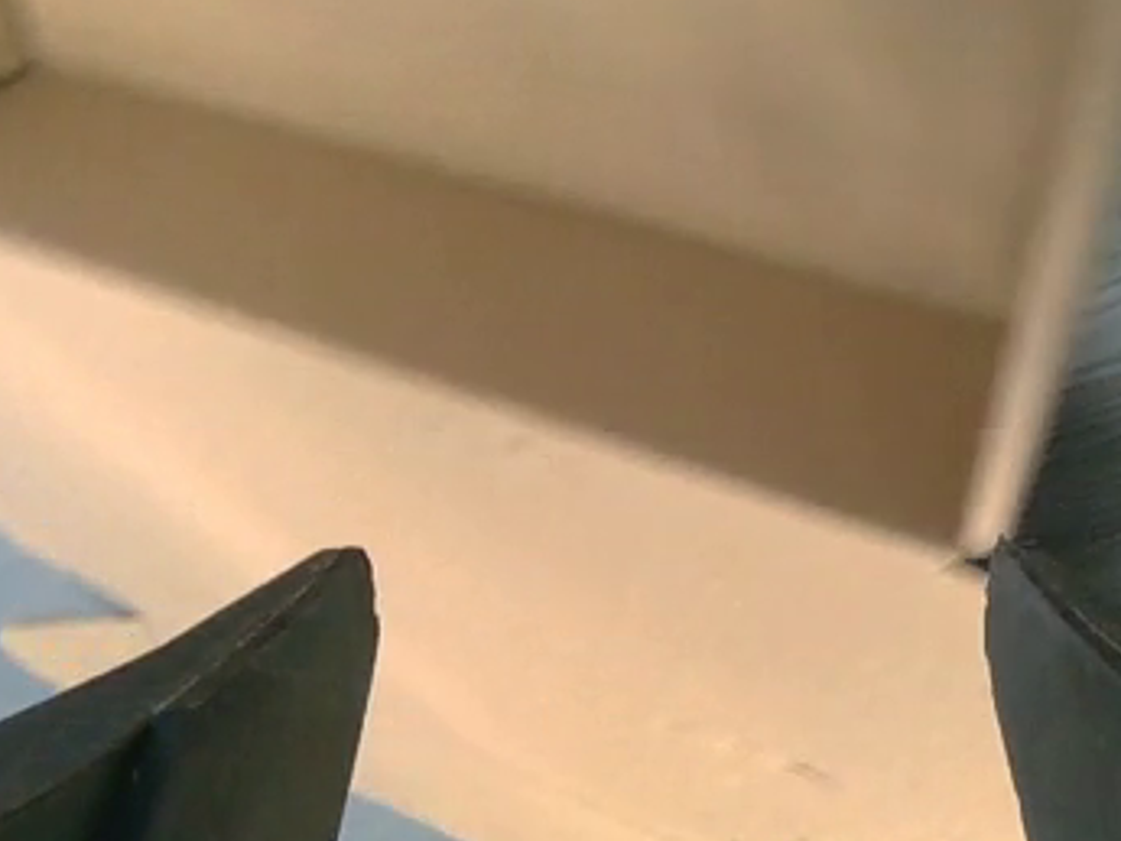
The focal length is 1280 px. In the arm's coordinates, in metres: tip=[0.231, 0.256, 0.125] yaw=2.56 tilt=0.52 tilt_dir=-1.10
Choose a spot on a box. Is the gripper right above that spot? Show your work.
Box: pixel (492, 102)
Where the gripper would land: (950, 193)
Gap right in the picture: about -0.096 m
Gap up in the picture: about 0.002 m
Picture right, in the arm's axes = (cos(yaw), sin(yaw)) = (cos(2.56), sin(2.56)) = (-0.836, 0.549)
Picture up, in the arm's axes = (-sin(yaw), cos(yaw)) = (-0.549, -0.836)
Move = gap right * picture right + gap up * picture up = -0.096 * (-0.836, 0.549) + 0.002 * (-0.549, -0.836) = (0.079, -0.054) m
Target = tip + move = (0.231, 0.256) + (0.079, -0.054) = (0.310, 0.202) m
Distance to move = sqrt(0.079^2 + (-0.054)^2) = 0.096 m
Lined up (within 0.02 m)? 0.096 >= 0.02, so no
